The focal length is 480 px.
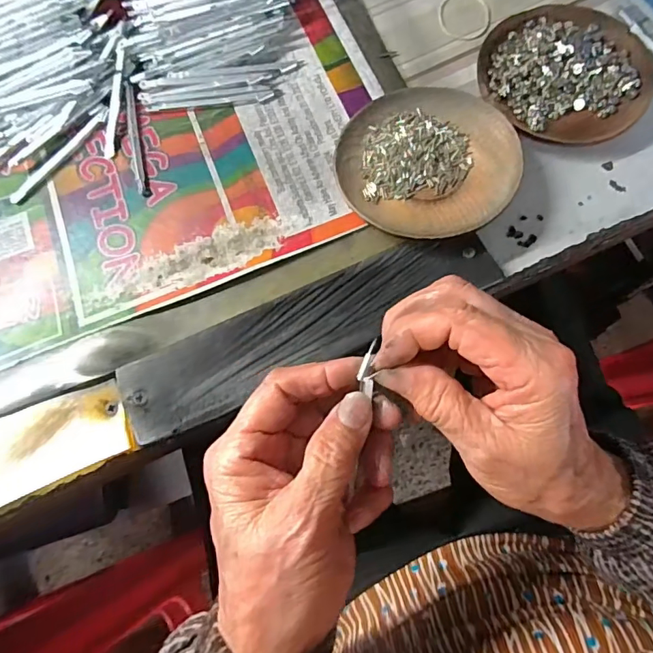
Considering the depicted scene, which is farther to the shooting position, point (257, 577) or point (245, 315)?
point (245, 315)

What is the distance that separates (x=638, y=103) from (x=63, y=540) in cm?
105.0

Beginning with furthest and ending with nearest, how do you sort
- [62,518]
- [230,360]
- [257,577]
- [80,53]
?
[62,518], [80,53], [230,360], [257,577]

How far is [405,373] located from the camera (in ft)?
0.664

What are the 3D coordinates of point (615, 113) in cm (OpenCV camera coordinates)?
(19.4, -14.3, 30.0)

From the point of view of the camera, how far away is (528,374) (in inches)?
7.01

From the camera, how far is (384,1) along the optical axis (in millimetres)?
361

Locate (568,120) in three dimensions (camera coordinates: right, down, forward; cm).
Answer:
(16.3, -13.9, 30.4)

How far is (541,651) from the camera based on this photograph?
243 millimetres

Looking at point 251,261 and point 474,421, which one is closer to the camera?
point 474,421

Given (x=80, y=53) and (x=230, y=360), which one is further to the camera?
(x=80, y=53)

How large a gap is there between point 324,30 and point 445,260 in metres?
0.211

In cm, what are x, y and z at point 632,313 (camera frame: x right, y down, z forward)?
(63.7, -2.7, 94.4)

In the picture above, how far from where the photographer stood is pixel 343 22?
0.356 m

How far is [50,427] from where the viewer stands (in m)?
0.291

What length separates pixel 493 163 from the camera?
0.293 m

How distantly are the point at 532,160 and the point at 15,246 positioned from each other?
1.133 ft

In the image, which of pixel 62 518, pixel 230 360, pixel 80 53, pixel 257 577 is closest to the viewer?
pixel 257 577

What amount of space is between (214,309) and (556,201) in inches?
9.01

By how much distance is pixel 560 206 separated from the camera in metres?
0.298

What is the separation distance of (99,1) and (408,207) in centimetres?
27.0

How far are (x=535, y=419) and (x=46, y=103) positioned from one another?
1.216 feet

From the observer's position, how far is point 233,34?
0.345m
